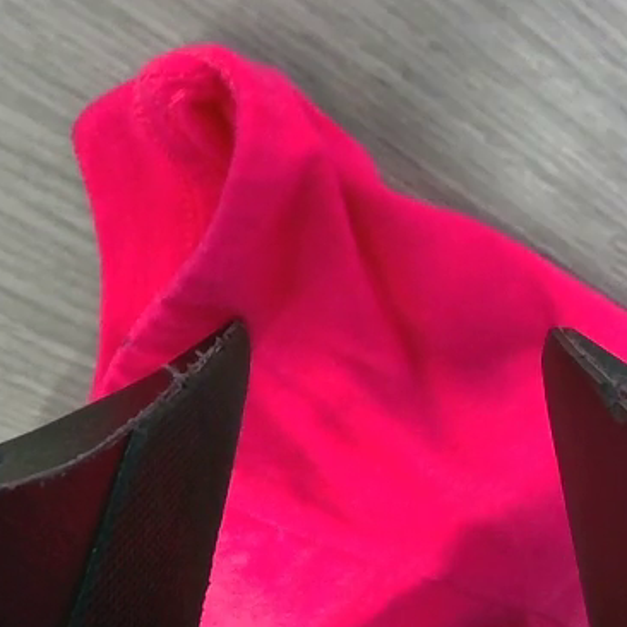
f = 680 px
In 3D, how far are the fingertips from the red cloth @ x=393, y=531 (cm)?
6.1 centimetres
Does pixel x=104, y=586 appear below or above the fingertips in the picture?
below
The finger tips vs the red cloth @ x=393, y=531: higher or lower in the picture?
higher
